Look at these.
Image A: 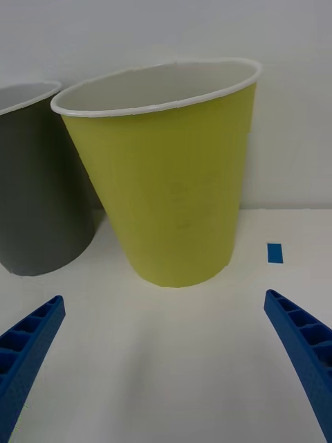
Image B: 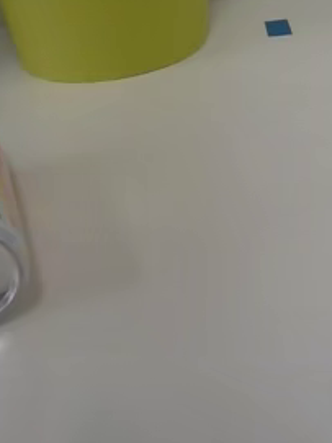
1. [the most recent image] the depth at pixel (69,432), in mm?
221 mm
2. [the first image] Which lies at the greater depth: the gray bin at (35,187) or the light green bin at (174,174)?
The gray bin
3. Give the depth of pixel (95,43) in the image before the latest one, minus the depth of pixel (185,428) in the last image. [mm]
131 mm
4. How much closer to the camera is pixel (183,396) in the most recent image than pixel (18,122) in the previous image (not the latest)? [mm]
53 mm
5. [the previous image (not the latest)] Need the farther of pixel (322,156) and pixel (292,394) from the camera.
Pixel (322,156)
